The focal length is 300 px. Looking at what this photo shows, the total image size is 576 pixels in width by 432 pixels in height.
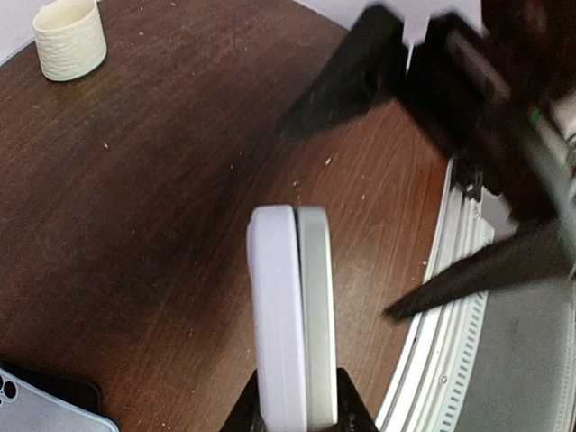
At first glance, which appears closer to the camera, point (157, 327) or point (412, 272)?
point (157, 327)

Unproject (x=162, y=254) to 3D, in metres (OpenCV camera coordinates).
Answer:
(-0.121, 0.037, 0.276)

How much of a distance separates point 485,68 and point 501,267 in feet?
0.264

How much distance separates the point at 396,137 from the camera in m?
0.450

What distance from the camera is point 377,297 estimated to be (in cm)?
32.7

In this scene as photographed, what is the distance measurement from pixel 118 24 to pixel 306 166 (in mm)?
399

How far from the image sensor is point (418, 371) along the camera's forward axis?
0.302m

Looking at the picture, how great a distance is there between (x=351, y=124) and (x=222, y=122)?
0.188 meters

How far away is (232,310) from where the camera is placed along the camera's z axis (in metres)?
0.275

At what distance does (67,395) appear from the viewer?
0.620 ft

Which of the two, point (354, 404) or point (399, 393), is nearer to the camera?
point (354, 404)

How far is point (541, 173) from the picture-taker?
0.082 m

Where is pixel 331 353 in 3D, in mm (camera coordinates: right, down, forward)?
(10, 32, 66)

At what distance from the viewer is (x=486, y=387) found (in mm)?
318

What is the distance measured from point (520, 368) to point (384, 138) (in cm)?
44.1

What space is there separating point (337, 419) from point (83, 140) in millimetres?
368

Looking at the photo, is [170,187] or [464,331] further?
[464,331]

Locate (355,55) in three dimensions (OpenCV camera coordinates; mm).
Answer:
(28, -67, 112)

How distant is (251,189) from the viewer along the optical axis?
0.333 meters

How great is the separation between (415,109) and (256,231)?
0.397 feet

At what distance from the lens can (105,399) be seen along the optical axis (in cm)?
20.4

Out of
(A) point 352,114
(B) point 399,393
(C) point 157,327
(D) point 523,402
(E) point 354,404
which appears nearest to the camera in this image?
(E) point 354,404

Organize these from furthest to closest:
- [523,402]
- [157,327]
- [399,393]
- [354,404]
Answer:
1. [523,402]
2. [399,393]
3. [157,327]
4. [354,404]
